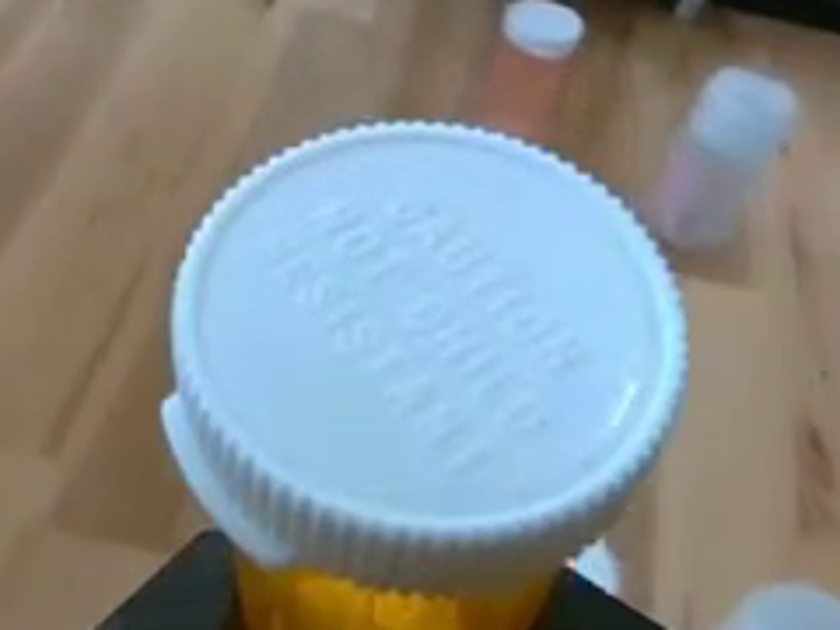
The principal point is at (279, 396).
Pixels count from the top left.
With the camera at the origin and axes x right, y forward, z up, what are the coordinates of the small white-capped bottle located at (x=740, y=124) in cm?
(15.7, 38.3, 9.2)

